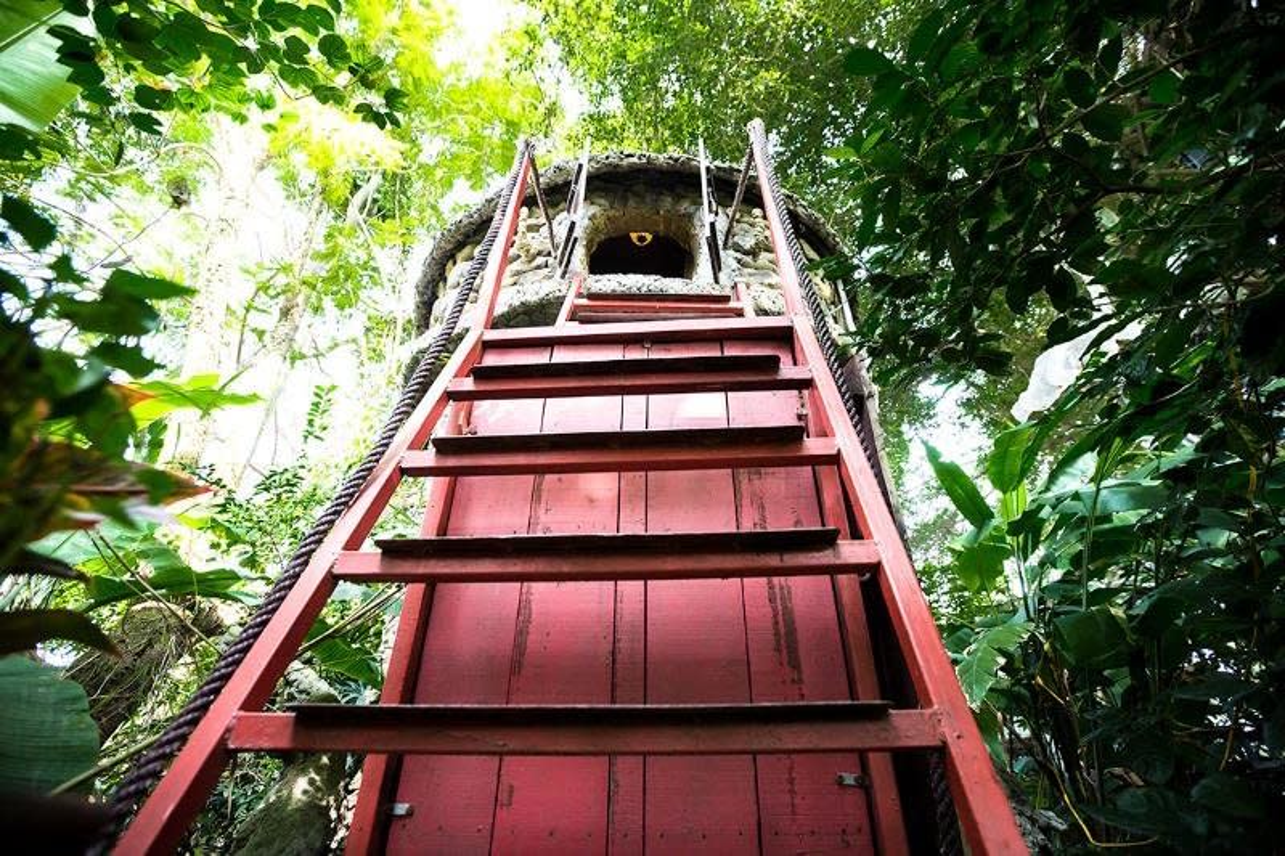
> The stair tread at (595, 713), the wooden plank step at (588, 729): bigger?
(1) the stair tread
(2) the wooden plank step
2
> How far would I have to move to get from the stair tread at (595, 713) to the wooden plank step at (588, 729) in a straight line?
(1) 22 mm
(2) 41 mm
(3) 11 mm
1
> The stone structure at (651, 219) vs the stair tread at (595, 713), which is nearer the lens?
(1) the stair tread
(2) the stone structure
1
